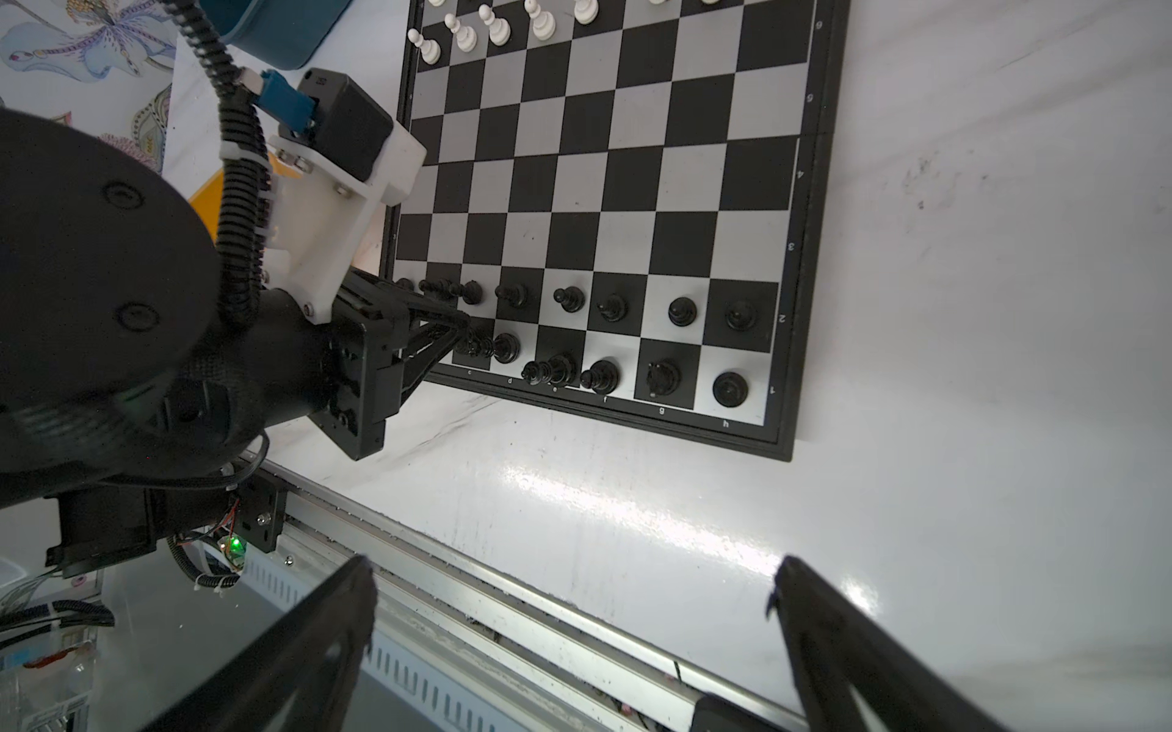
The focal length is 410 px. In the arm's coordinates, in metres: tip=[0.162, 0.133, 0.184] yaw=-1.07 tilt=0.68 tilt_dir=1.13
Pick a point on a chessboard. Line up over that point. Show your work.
Chessboard: pixel (620, 191)
Going straight down, the gripper lands at: (690, 452)
Error right in the picture ≈ -0.036 m
Error up in the picture ≈ 0.151 m
Picture right, in the arm's axes = (cos(yaw), sin(yaw)) = (cos(-1.07), sin(-1.07)) = (0.480, -0.877)
Picture up, in the arm's axes = (-sin(yaw), cos(yaw)) = (0.877, 0.480)
Move = error right · picture right + error up · picture up = -0.036 · (0.480, -0.877) + 0.151 · (0.877, 0.480) = (0.115, 0.104) m
Goal = tip + move = (0.162, 0.133) + (0.115, 0.104) = (0.277, 0.237) m
Length of the move = √(0.115² + 0.104²) = 0.155 m
Lined up to begin with (within 0.02 m)? 0.155 ≥ 0.02, so no
